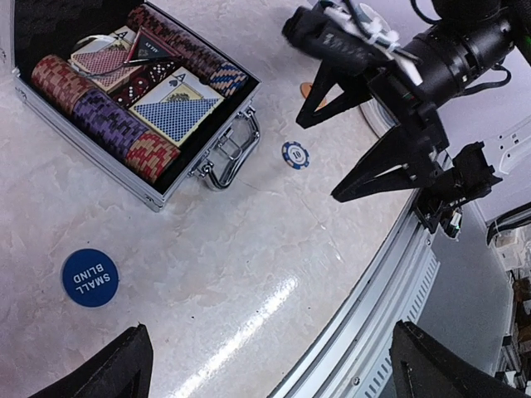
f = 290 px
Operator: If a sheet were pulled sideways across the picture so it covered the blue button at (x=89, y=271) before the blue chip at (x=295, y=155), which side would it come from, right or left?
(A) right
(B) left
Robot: B
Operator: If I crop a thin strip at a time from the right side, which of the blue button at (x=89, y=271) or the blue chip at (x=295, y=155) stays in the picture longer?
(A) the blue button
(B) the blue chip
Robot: A
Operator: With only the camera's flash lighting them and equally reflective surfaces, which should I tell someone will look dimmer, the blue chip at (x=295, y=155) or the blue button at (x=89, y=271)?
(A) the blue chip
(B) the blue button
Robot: A
